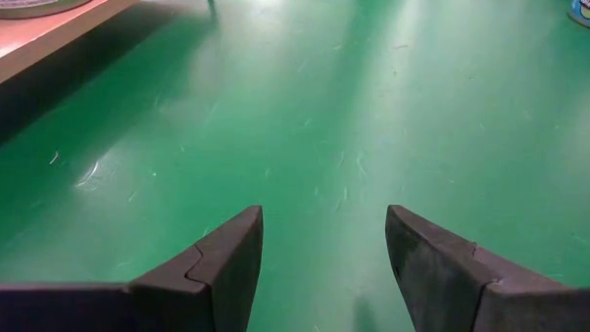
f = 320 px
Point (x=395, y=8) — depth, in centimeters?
roughly 32.1 centimeters
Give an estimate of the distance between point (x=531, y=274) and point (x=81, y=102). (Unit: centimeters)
roughly 26.6 centimeters
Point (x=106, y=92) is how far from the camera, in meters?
roughly 0.234 meters
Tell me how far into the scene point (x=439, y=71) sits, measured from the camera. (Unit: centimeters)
roughly 24.3 centimeters
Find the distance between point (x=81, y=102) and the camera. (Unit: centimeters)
roughly 22.6 centimeters
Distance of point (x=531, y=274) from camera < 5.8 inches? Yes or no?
yes
